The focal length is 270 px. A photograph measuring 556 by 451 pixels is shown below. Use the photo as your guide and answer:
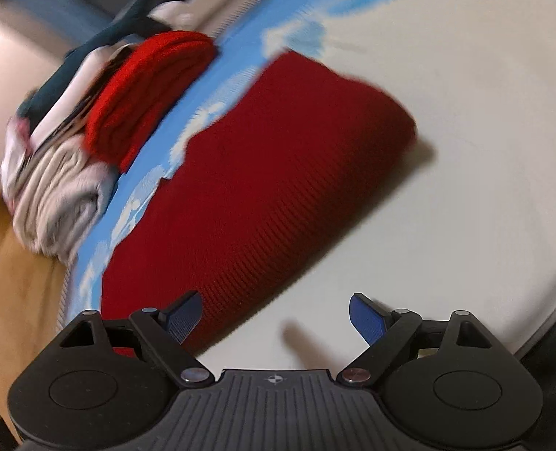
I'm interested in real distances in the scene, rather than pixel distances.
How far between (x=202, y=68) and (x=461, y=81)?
33.12 inches

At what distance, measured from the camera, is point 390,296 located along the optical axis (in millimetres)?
147

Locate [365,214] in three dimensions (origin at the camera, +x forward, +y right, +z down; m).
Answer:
(0.183, 0.060, -0.008)

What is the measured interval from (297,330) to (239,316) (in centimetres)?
5.2

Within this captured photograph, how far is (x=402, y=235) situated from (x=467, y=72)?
16.0 centimetres

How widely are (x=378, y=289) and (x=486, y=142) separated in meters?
0.12

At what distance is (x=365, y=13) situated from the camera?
0.31 m

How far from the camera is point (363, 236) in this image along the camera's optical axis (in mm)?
177

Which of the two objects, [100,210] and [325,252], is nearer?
[325,252]

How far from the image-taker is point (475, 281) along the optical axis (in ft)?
0.38

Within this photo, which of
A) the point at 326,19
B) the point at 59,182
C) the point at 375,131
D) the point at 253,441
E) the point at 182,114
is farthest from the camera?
the point at 59,182

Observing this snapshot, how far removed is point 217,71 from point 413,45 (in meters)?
0.61

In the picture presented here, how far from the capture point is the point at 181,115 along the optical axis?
27.72 inches

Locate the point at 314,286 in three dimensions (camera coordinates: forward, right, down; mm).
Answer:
(186, 25, 42)

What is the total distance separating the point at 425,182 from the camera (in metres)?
0.16

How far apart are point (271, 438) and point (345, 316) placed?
0.430ft

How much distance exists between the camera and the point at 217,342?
22.3 cm

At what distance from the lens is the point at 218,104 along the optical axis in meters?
0.52

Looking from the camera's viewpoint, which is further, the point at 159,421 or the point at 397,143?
the point at 397,143

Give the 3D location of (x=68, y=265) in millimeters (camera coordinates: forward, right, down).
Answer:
(1005, -987, 179)

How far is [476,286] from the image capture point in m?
0.11

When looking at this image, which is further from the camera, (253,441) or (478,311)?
(478,311)

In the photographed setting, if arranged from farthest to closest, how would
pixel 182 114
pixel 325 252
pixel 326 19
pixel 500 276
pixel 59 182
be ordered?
1. pixel 59 182
2. pixel 182 114
3. pixel 326 19
4. pixel 325 252
5. pixel 500 276
